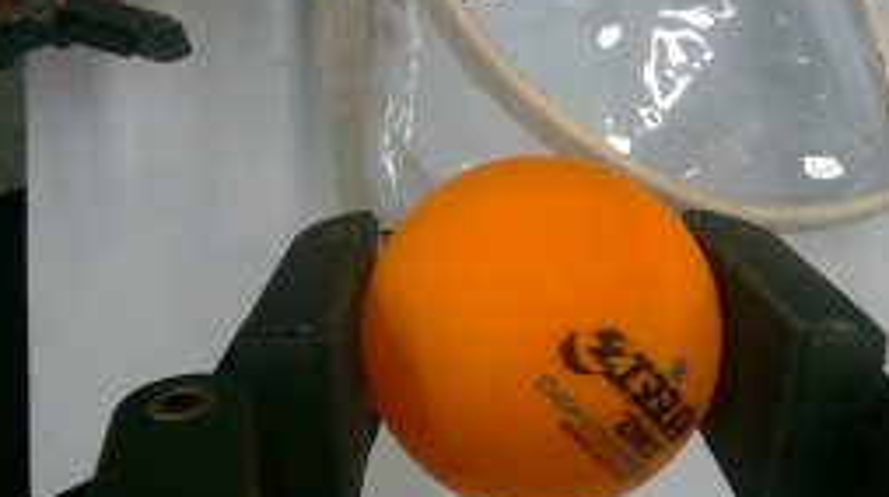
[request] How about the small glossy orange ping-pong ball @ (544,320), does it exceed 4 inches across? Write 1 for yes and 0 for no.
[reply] 0
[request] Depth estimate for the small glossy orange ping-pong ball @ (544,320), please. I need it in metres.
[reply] 0.083 metres
